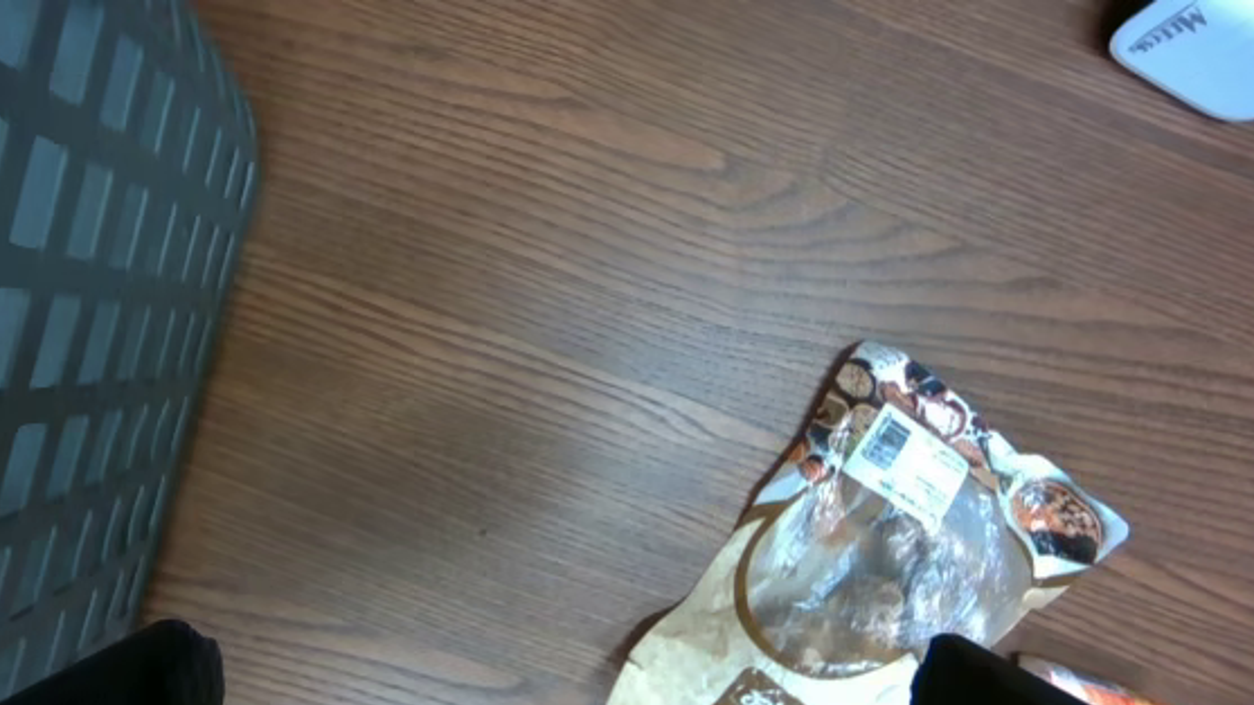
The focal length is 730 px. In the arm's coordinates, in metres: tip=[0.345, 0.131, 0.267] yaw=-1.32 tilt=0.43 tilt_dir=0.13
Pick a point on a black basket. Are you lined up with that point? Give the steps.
Black basket: at (21, 338)
Where the gripper would land: (528, 458)
Offset right in the picture ~ -0.135 m
Offset up in the picture ~ 0.048 m
Picture right, in the arm's axes = (cos(yaw), sin(yaw)) = (cos(-1.32), sin(-1.32)) = (0.248, -0.969)
Picture up, in the arm's axes = (-sin(yaw), cos(yaw)) = (0.969, 0.248)
Move = offset right * picture right + offset up * picture up = -0.135 * (0.248, -0.969) + 0.048 * (0.969, 0.248) = (0.013, 0.143) m
New position = tip + move = (0.345, 0.131) + (0.013, 0.143) = (0.358, 0.274) m
Distance to move = sqrt(0.013**2 + 0.143**2) = 0.144 m
Lined up (within 0.02 m)? 0.144 >= 0.02, so no
